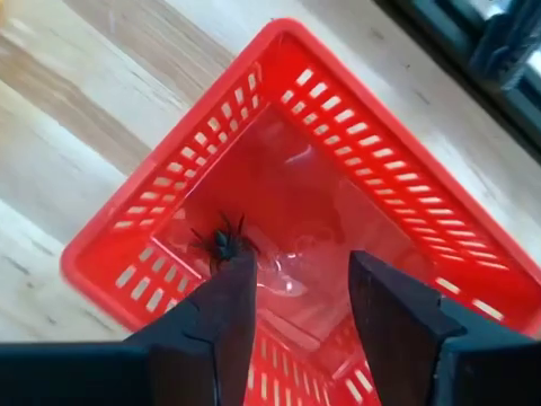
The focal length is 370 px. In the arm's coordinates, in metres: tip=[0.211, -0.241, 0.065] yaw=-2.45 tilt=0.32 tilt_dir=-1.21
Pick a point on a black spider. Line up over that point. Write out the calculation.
Black spider: at (227, 243)
Where the gripper would land: (279, 232)
Gap right in the picture ≈ -0.026 m
Gap up in the picture ≈ -0.005 m
Picture right, in the arm's axes = (cos(yaw), sin(yaw)) = (cos(-2.45), sin(-2.45)) = (-0.770, -0.638)
Picture up, in the arm's axes = (-sin(yaw), cos(yaw)) = (0.638, -0.770)
Move = gap right × picture right + gap up × picture up = -0.026 × (-0.770, -0.638) + (-0.005) × (0.638, -0.770) = (0.017, 0.020) m
Goal = tip + move = (0.211, -0.241) + (0.017, 0.020) = (0.228, -0.221) m
Distance to move = √(0.017² + 0.020²) = 0.026 m
Already lined up (within 0.02 m)? 0.026 ≥ 0.02, so no
